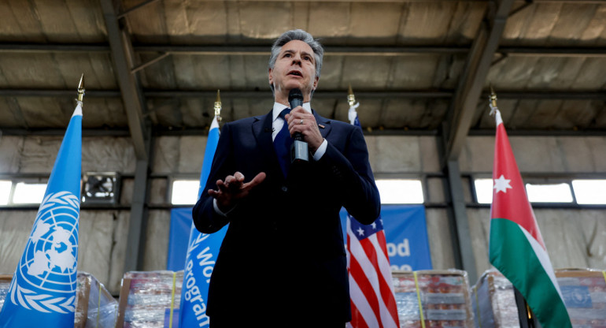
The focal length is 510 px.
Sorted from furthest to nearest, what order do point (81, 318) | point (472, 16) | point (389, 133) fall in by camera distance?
point (389, 133), point (472, 16), point (81, 318)

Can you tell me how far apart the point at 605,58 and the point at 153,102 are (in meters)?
7.06

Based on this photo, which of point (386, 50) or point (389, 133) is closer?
point (386, 50)

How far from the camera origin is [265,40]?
287 inches

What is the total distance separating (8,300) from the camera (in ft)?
10.1

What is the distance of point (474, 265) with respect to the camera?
752cm

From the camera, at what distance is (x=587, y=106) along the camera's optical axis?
852cm

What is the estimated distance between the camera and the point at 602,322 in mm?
3957

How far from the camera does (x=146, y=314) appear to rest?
4.13 m

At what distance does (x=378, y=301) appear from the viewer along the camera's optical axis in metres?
3.53

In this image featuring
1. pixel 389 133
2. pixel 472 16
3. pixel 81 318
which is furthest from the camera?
pixel 389 133

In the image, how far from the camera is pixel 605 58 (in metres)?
7.74

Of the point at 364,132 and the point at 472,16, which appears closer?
the point at 472,16

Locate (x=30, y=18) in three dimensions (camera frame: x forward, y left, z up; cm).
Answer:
(686, 367, 195)

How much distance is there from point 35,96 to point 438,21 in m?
6.17

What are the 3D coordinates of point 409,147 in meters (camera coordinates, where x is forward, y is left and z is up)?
(8.63, -1.81, 0.27)

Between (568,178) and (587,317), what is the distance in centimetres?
496

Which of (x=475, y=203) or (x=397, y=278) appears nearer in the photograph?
(x=397, y=278)

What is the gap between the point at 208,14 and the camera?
6961mm

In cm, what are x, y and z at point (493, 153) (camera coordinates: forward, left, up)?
(852, -317, 18)

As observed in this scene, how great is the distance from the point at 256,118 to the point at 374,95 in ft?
22.2

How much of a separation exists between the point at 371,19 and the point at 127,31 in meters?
3.38

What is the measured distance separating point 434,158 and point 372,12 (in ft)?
9.20
